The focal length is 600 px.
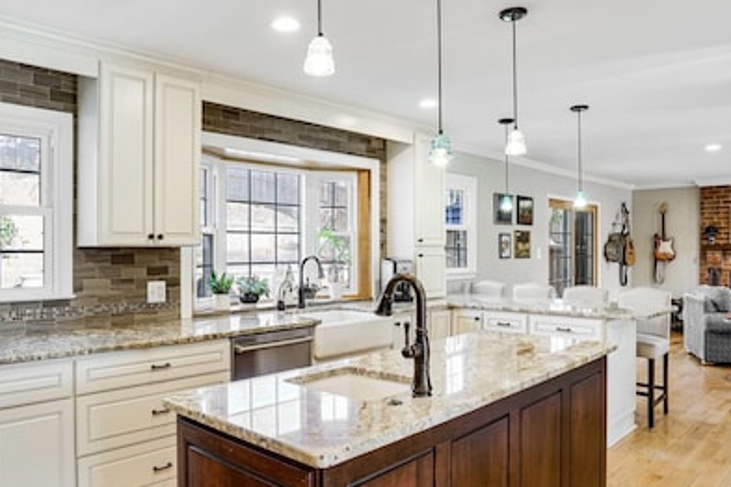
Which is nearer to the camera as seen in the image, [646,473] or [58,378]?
[58,378]

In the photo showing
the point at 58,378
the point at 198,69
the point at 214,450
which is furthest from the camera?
the point at 198,69

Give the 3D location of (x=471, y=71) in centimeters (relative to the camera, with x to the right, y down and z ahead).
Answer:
(66, -108, 382)

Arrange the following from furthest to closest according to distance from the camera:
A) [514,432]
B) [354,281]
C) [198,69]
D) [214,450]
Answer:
[354,281] > [198,69] > [514,432] > [214,450]

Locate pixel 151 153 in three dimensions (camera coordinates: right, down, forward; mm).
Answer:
(-1216, -510, 3355)

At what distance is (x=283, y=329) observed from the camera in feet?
11.6

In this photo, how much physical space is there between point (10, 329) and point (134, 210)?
0.88m

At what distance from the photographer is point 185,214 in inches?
139

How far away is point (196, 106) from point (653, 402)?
3.86 metres

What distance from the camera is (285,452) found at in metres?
1.42

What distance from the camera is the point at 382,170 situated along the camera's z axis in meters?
5.39

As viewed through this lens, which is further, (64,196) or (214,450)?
(64,196)

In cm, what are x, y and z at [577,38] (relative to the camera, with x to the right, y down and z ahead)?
(111, -108, 325)

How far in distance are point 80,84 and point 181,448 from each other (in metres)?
2.38

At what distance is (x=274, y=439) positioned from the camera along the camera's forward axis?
1.45 m

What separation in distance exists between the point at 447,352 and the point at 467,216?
404 cm

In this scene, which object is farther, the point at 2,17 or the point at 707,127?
the point at 707,127

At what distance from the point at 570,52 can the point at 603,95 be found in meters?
1.14

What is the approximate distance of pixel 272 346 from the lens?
3455 mm

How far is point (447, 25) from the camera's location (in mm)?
3026

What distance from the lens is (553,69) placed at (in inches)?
150

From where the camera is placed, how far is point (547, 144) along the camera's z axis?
649cm

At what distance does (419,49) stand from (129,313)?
7.44 feet
